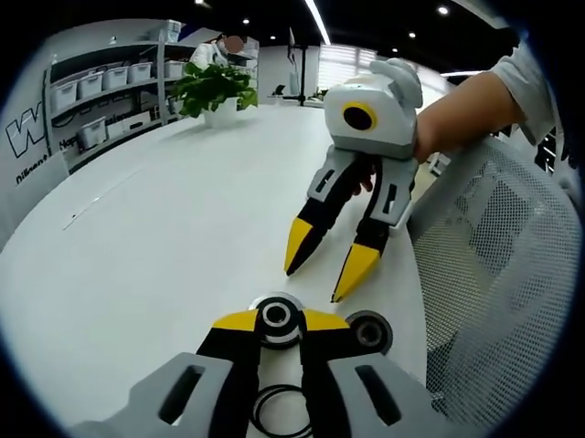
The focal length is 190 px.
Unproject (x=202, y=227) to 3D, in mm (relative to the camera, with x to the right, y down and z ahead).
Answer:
(-105, 5, 218)

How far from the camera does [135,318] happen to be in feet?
0.387

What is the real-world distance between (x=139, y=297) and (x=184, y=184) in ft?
0.734

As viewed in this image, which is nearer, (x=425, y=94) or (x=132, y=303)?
(x=132, y=303)

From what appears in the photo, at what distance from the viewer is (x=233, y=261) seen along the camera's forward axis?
18.2 cm

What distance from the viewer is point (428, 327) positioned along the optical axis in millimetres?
135

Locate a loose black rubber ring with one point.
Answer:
(284,407)

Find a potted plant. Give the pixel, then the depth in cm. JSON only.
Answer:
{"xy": [212, 91], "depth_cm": 55.9}

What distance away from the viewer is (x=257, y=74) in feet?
11.612

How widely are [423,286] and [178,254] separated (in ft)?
0.909

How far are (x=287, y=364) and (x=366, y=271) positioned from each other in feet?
0.285

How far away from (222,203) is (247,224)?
0.201 feet

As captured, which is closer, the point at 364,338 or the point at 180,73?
the point at 364,338

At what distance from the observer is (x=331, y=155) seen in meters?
0.179

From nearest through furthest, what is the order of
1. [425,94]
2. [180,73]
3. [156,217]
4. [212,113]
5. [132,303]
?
[132,303]
[156,217]
[212,113]
[180,73]
[425,94]

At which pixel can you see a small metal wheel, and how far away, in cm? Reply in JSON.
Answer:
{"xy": [279, 315], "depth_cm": 12.4}

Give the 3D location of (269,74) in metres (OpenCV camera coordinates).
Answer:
(-0.505, -3.690, 3.745)

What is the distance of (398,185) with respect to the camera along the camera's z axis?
13.3 cm

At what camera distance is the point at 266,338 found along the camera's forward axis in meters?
0.110

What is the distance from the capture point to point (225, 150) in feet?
1.481
